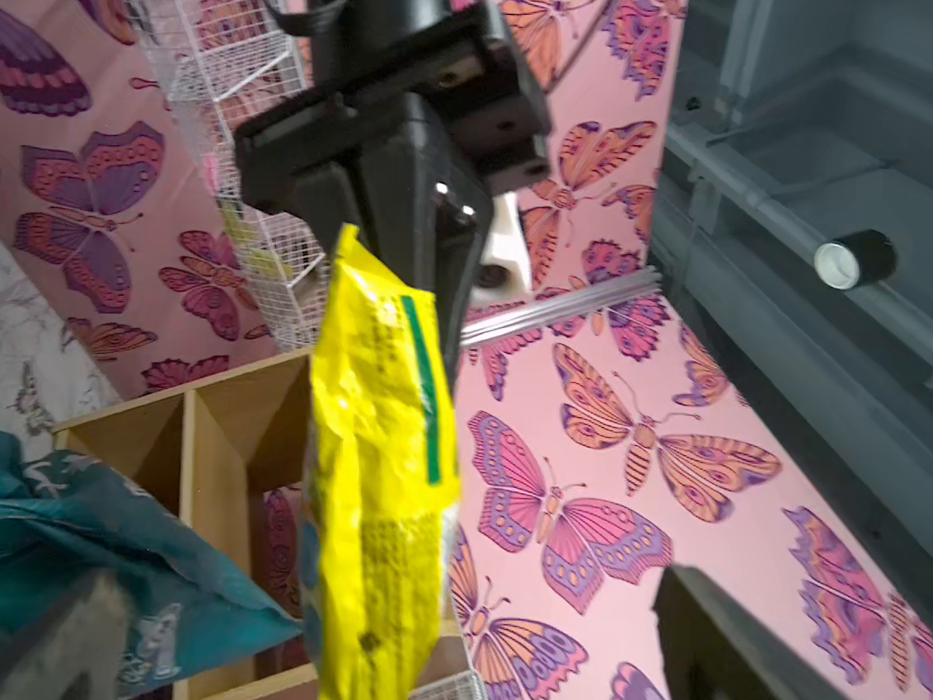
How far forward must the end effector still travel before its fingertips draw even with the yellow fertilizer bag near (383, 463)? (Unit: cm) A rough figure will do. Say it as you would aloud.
Four centimetres.
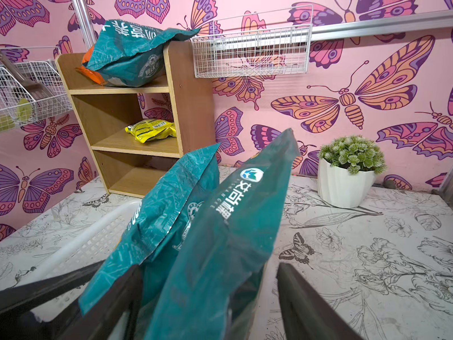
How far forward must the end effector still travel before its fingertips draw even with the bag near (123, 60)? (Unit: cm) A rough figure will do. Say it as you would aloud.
Thirty-two centimetres.
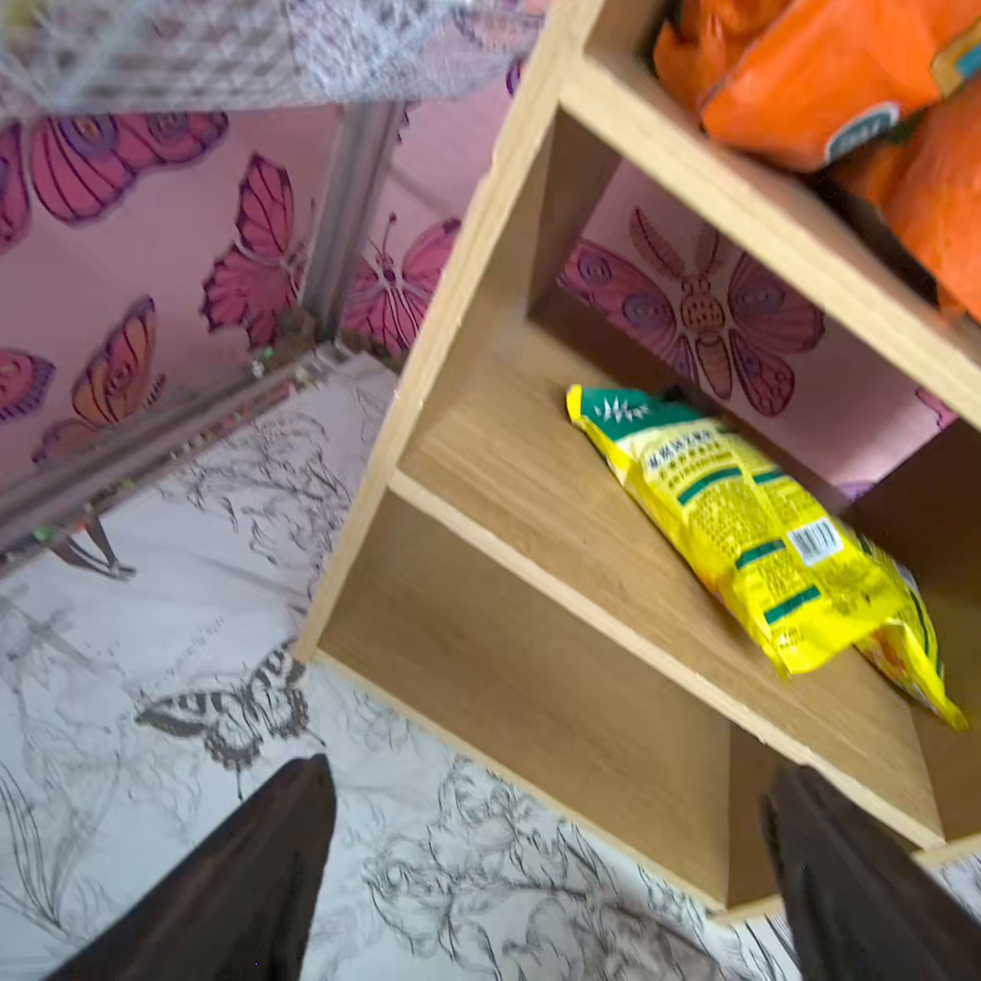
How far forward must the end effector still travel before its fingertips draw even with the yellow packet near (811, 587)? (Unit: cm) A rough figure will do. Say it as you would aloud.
Fifteen centimetres.
